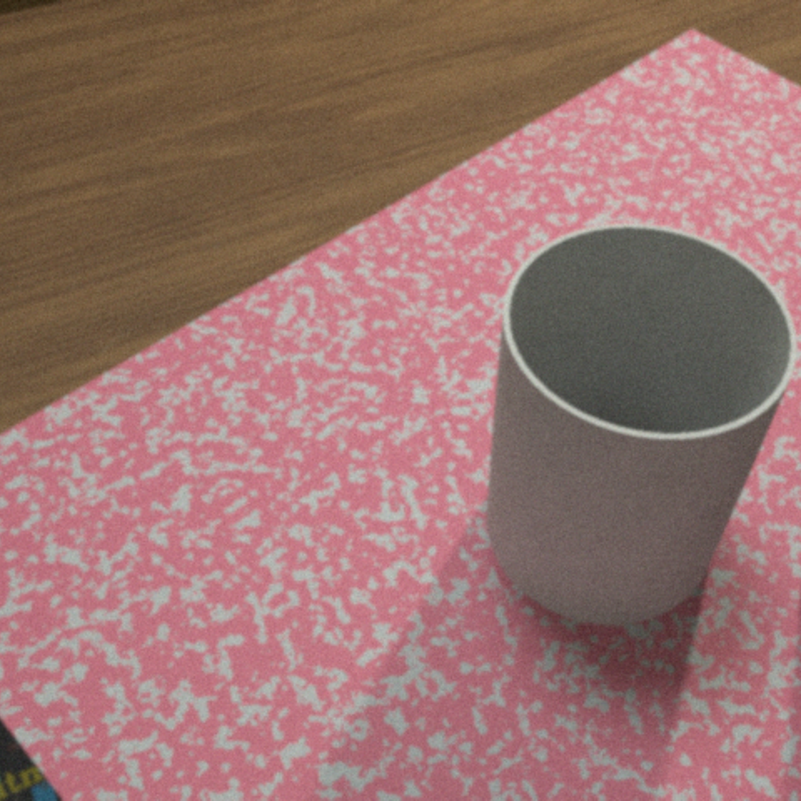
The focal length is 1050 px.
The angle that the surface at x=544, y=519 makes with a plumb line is 0°.
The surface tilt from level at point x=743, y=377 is 90°.
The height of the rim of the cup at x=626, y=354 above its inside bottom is 9.8 cm.
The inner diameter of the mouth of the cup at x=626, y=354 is 8.0 cm.
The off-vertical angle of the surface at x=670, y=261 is 0°.
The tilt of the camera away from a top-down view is 39°.
